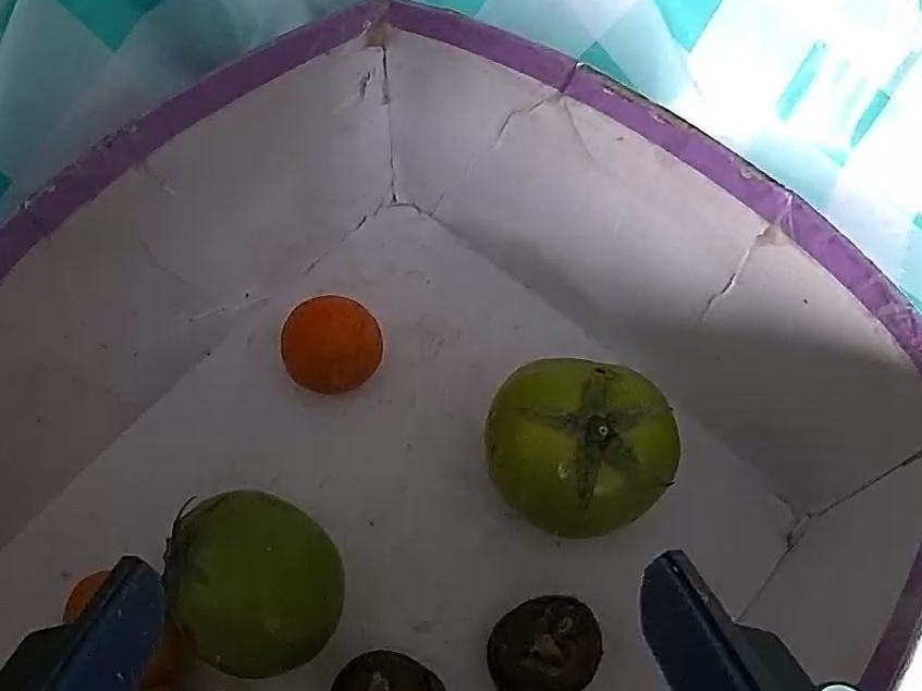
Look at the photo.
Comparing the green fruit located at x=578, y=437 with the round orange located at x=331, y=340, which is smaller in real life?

The round orange

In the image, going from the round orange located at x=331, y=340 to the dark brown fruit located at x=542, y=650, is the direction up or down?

Down

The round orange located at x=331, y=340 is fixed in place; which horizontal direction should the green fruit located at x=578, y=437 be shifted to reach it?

Left

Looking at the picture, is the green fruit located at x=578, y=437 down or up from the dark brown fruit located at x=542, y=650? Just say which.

Up

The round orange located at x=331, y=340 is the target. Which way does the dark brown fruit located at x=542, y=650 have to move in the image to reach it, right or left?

Left

